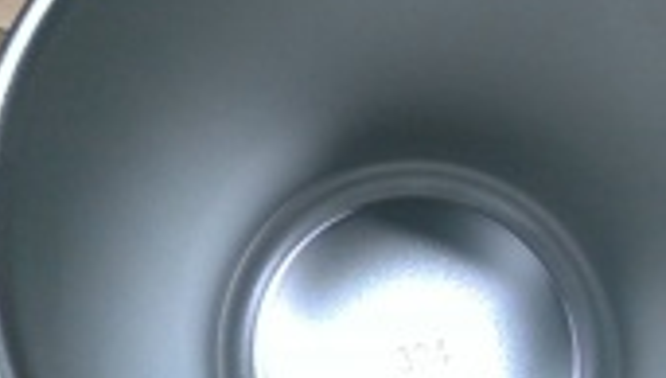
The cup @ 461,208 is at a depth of 117 mm.
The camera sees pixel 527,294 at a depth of 114 mm.
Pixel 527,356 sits 111 mm from the camera.
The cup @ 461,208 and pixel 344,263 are 18 mm apart.
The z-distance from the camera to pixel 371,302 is 115 mm.
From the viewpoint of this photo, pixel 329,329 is 113 mm away.
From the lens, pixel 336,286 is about 116 mm away.
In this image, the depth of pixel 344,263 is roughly 117 mm.
